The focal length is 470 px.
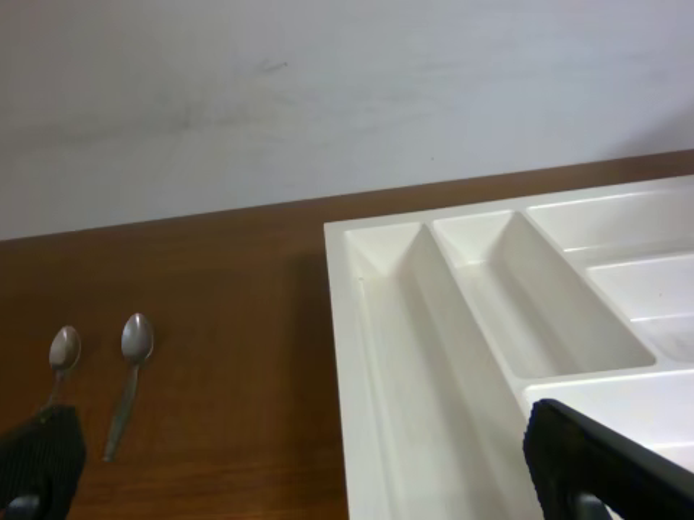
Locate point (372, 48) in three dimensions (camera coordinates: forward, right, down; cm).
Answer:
(54.8, 2.8, -24.6)

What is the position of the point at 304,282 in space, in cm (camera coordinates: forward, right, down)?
(45.8, -4.3, 2.2)

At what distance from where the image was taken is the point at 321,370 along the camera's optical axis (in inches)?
13.84

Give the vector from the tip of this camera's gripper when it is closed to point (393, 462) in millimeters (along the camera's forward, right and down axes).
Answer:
(187, 36, 87)

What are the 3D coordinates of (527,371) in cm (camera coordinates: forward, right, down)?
(34.0, 12.5, 7.9)

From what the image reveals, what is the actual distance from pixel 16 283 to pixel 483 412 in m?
0.522

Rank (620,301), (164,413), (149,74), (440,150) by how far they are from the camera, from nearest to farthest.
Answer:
(164,413) → (620,301) → (149,74) → (440,150)

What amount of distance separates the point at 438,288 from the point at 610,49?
398 millimetres

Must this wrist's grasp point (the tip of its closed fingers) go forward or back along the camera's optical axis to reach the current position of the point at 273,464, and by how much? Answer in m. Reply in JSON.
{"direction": "forward", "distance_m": 0.190}

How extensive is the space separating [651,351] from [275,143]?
457 millimetres

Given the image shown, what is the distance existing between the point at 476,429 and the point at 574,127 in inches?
18.31

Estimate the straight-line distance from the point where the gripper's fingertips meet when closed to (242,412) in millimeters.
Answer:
248

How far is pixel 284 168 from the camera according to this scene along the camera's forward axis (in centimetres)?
60.7

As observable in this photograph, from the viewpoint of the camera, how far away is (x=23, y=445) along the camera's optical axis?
72 mm

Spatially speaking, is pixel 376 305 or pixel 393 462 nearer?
pixel 393 462

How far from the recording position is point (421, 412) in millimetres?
312

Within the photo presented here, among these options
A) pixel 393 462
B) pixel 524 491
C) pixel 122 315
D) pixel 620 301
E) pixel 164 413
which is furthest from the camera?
pixel 122 315

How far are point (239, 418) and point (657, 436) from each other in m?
0.250

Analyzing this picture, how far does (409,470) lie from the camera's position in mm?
277

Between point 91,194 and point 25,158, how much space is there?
9.1 cm

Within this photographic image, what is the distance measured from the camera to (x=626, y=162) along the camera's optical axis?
623 mm

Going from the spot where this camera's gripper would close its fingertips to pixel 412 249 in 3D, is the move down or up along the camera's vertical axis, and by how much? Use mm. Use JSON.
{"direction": "up", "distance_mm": 44}

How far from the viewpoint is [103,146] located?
0.573m

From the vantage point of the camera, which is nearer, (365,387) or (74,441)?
(74,441)

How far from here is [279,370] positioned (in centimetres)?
35.5

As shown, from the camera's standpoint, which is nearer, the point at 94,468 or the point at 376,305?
the point at 94,468

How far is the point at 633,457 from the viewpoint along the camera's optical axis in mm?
71
